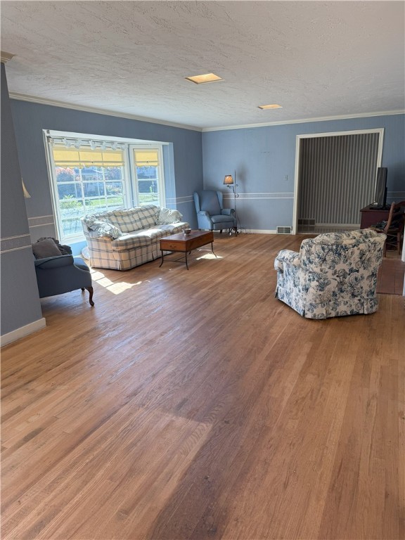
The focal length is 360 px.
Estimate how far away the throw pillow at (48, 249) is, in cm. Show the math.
Endpoints: (32, 251), (58, 246)
Actual span ≈ 30.6 cm
Span in the image = √((58 − 32)² + (251 − 246)²) = 26 px
Distance = focal length × actual span ÷ span in the image = 360 × 30.6 ÷ 26 = 423.7 cm
